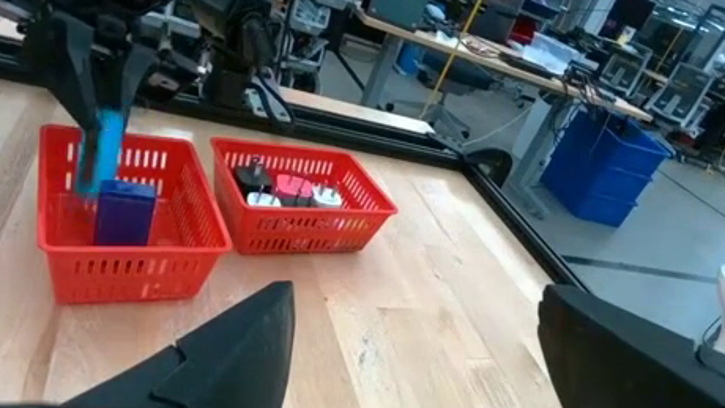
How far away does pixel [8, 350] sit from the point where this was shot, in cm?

Roughly 28.8 centimetres from the viewpoint.

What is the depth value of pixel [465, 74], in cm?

Somewhere near 303.8 centimetres.

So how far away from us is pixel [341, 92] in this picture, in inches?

It's roughly 125.7 inches from the lens.

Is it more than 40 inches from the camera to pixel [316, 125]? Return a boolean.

false

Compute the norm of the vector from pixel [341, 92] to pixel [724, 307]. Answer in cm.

Straight line: 299.4 centimetres.

